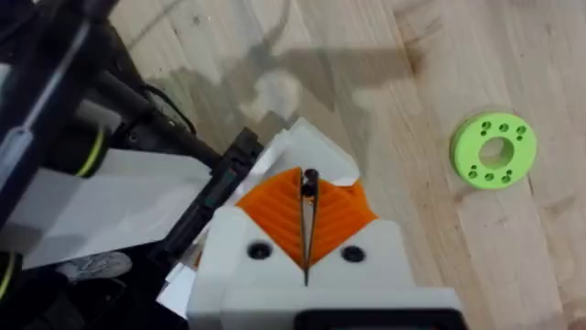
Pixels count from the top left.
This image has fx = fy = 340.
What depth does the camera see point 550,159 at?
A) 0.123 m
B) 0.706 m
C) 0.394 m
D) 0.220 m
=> C)
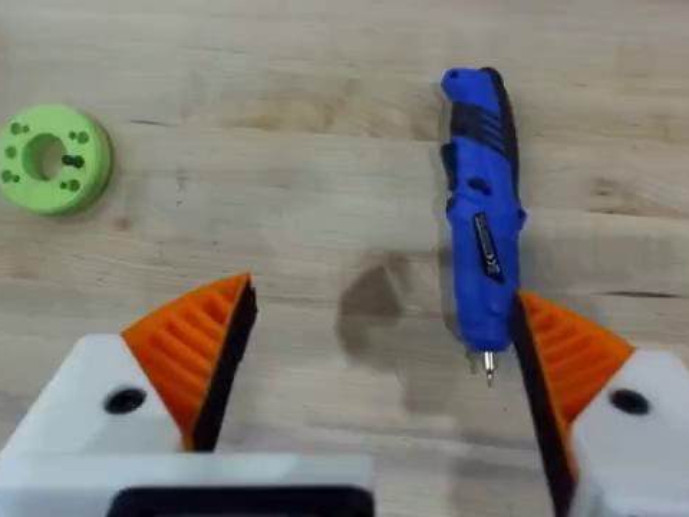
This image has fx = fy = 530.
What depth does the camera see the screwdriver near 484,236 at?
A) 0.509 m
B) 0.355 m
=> B)
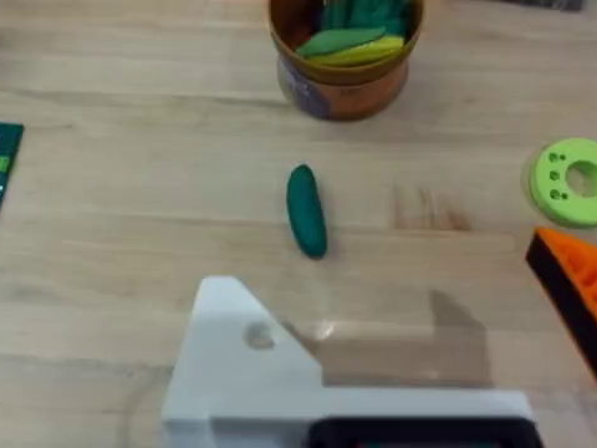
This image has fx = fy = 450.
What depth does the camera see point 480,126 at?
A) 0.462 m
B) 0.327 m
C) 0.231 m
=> A)
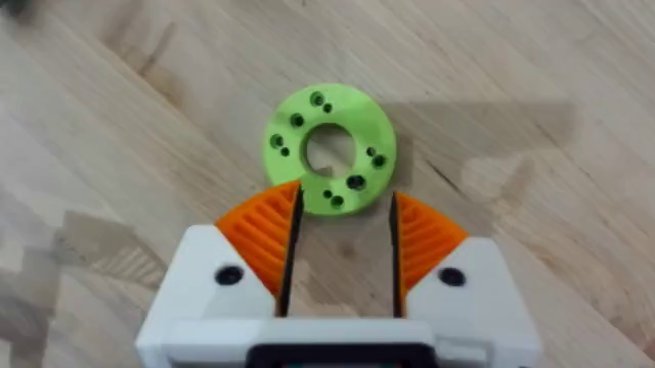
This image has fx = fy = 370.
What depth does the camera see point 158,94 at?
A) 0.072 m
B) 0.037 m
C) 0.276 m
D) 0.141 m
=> C)
